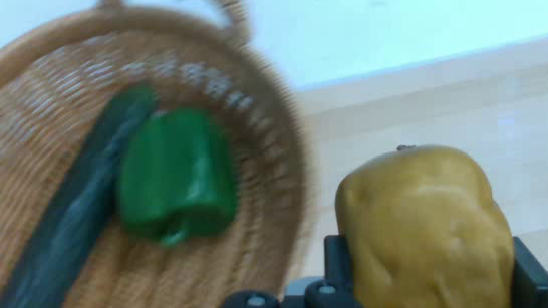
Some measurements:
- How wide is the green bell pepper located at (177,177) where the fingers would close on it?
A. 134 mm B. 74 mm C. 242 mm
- B
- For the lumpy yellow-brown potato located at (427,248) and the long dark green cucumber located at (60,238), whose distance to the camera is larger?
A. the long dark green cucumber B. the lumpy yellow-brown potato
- A
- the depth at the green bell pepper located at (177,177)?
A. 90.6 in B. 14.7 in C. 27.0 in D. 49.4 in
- B
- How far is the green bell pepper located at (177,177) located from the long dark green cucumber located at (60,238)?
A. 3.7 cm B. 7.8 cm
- B
